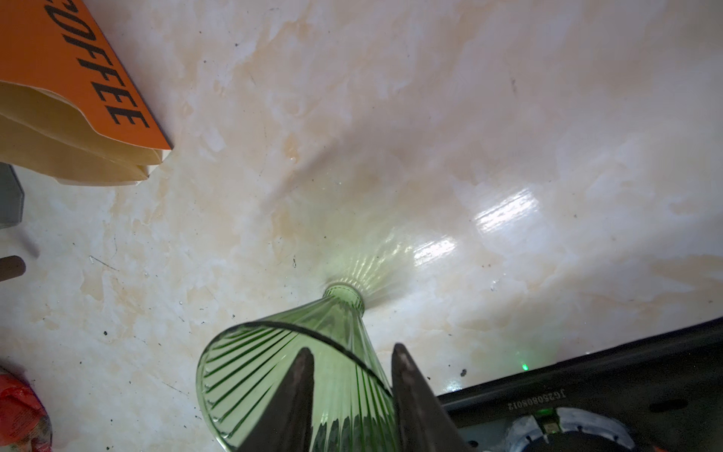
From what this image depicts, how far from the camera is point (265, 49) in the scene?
0.144 meters

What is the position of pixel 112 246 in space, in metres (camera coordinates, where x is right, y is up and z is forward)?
(-0.213, -0.027, 0.227)

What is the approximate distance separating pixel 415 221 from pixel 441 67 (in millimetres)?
76

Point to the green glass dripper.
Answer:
(332, 318)

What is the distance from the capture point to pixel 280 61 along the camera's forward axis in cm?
14.4

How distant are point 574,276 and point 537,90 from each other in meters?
0.094

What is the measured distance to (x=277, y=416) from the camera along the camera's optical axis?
0.209 ft

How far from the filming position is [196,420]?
272 mm

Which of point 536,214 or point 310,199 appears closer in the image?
point 536,214

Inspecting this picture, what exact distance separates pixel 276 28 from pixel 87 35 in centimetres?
12.1

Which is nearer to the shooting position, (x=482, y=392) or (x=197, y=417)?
(x=482, y=392)

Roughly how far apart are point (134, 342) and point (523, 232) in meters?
0.358

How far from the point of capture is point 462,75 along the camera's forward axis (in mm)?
124

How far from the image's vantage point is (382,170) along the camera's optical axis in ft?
0.481

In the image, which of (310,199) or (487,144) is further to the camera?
(310,199)

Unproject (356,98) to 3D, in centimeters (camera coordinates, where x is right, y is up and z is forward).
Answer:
(0.3, 6.0, 13.9)

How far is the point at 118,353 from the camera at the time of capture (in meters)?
0.274

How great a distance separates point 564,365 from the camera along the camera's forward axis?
0.152m
